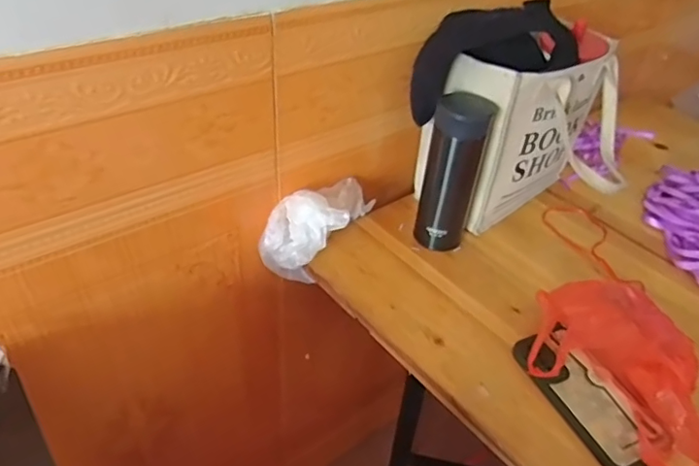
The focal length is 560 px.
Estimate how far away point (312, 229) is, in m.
0.668
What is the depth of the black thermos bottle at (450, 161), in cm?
68.8
